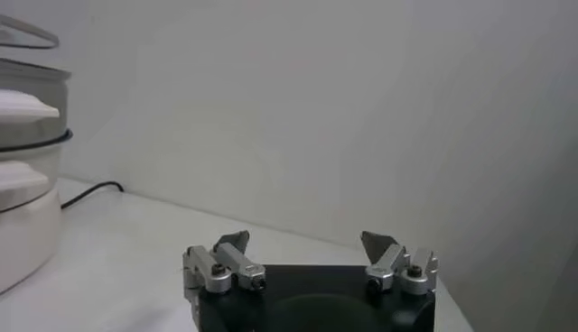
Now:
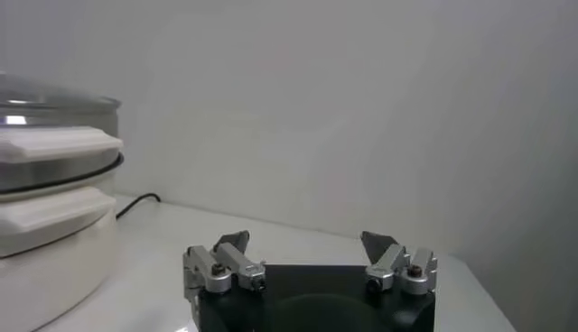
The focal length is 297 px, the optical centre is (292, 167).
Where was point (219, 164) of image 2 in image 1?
[188, 156]
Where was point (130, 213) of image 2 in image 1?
[84, 201]
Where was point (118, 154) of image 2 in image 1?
[66, 131]
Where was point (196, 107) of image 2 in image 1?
[168, 94]
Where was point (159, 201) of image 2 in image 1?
[122, 191]
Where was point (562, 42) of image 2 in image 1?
[541, 55]
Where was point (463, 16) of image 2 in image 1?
[447, 21]
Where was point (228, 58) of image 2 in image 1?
[205, 44]
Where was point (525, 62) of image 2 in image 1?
[505, 72]
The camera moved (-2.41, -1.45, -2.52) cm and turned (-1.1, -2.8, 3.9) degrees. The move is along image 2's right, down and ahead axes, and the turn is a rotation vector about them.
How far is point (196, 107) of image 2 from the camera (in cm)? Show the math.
Same point in image 1: (168, 94)
Lens distortion: small
Corrected for the turn = (168, 94) rotated by (1.1, 2.8, -3.9) degrees = (179, 97)
Parallax in x = 179 - 196 = -17 px
Pixels from centre = 179 - 292 = -113 px
Depth = (focal length * move right - pixels from centre * move ahead) / parallax = (297 * (-2.41) - (-113) * (-2.52)) / (-17) = (-715.77 - 284.76) / (-17) = -1000.53 / (-17) = 58.9 cm
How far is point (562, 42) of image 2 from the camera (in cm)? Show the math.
Same point in image 1: (541, 55)
Lens distortion: small
Corrected for the turn = (541, 55) rotated by (1.1, 2.8, -3.9) degrees = (560, 25)
Parallax in y = 25 - 42 = -17 px
Pixels from centre = 25 - 167 = -142 px
Depth = (focal length * move down - pixels from centre * move ahead) / parallax = (297 * (-1.45) - (-142) * (-2.52)) / (-17) = (-430.65 - 357.84) / (-17) = -788.49 / (-17) = 46.4 cm
